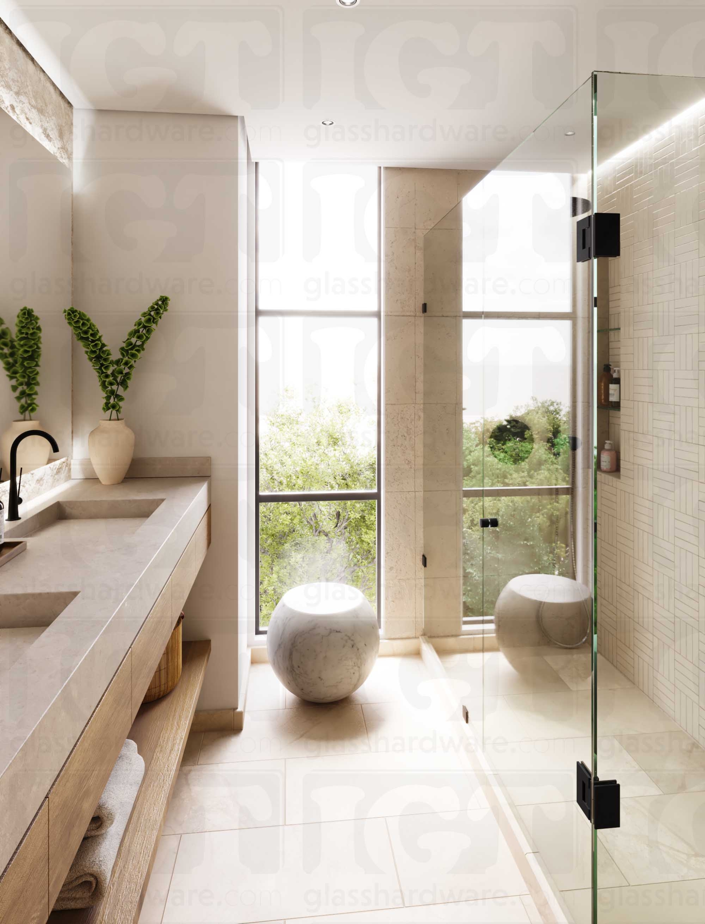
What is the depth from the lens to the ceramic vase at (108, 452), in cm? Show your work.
Edges: (111, 419), (111, 485)
Real span across the line of sight ≈ 25.1 cm
Span in the image = 485 − 419 = 66 px
Focal length ≈ 570 px
Depth = focal length × real span / span in the image = 570 × 25.1 / 66 = 216.8 cm
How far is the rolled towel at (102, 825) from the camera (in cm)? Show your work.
Edges: (136, 744), (65, 909)
Real span across the line of sight ≈ 34.9 cm
Span in the image = √((136 − 65)² + (909 − 744)²) = 180 px
Depth = focal length × real span / span in the image = 570 × 34.9 / 180 = 110.5 cm
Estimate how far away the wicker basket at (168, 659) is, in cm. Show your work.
Edges: (183, 612), (144, 703)
Real span across the line of sight ≈ 35.2 cm
Span in the image = √((183 − 144)² + (703 − 612)²) = 99 px
Depth = focal length × real span / span in the image = 570 × 35.2 / 99 = 202.7 cm
